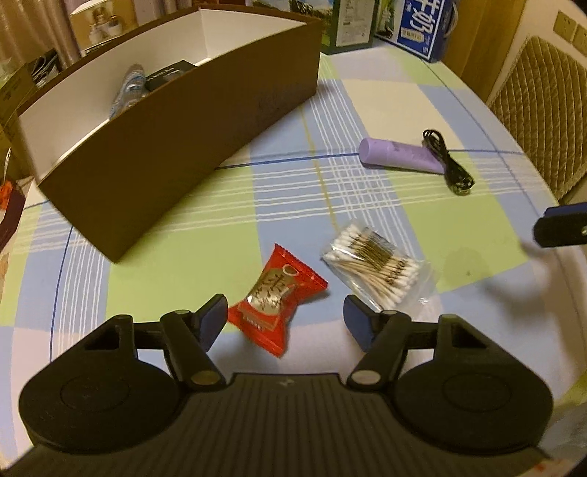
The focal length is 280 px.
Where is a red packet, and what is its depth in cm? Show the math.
Position in the image: (286, 282)
Endpoints: (250, 339), (304, 264)
Apparent size = sqrt((304 - 250)^2 + (339 - 264)^2) = 92 px
True size: about 6.8 cm
Depth = focal length * true size / apparent size = 280 * 6.8 / 92 = 20.7 cm
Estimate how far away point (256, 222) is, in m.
0.252
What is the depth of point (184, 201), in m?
0.264
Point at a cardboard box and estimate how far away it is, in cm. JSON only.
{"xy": [113, 176], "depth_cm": 17.6}
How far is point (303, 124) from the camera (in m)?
0.324
